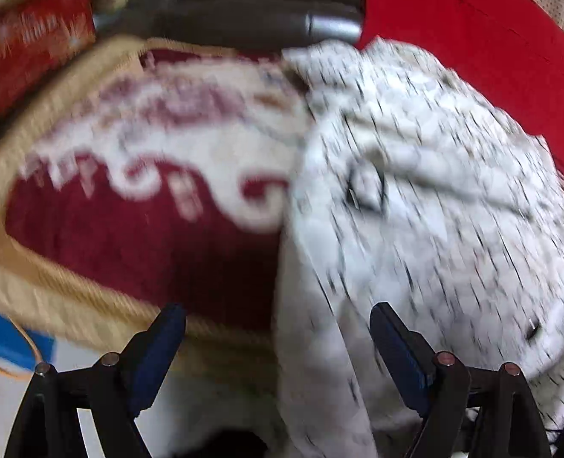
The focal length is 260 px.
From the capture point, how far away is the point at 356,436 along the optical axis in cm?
8.1

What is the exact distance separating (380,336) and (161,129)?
0.761ft

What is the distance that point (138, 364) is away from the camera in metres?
0.06

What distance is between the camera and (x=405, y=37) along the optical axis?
39.7 cm

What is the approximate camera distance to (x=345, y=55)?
305 mm

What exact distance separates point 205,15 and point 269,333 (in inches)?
23.66

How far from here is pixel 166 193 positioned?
170mm

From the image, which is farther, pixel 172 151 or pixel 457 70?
pixel 457 70

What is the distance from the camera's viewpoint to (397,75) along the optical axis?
262 millimetres

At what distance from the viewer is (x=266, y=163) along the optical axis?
19.5 cm

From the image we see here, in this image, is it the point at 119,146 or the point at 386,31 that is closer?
the point at 119,146

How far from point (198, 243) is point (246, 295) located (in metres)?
0.04

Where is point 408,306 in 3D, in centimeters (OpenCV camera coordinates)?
(6.8, 4.1, 12.4)

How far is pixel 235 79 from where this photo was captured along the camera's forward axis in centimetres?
29.0

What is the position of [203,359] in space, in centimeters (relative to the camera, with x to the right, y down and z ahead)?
(-4.7, 7.8, 13.8)

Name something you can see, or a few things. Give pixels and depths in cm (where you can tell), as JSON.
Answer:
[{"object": "white speckled garment", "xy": [426, 205]}, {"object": "red patterned blanket", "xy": [140, 231], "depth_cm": 15.4}]

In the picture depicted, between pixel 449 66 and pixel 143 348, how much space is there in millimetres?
669

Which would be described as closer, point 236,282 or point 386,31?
point 236,282
